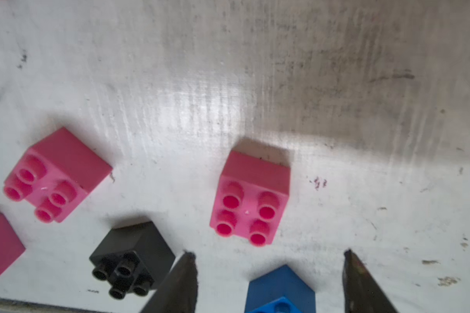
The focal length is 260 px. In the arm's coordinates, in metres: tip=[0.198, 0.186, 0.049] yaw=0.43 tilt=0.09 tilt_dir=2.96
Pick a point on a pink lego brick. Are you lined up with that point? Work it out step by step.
Pink lego brick: at (58, 173)
Going straight down, the gripper lands at: (276, 216)
Gap right in the picture ≈ -0.103 m
Gap up in the picture ≈ 0.015 m
Picture right, in the arm's axes = (cos(yaw), sin(yaw)) = (cos(0.43), sin(0.43)) = (0.909, 0.417)
Picture up, in the arm's axes = (-sin(yaw), cos(yaw)) = (-0.417, 0.909)
Move = gap right × picture right + gap up × picture up = -0.103 × (0.909, 0.417) + 0.015 × (-0.417, 0.909) = (-0.100, -0.029) m
Goal = tip + move = (0.198, 0.186) + (-0.100, -0.029) = (0.098, 0.157) m
Distance to move = √((-0.100)² + (-0.029)²) = 0.104 m
Lined up (within 0.02 m)? 0.104 ≥ 0.02, so no
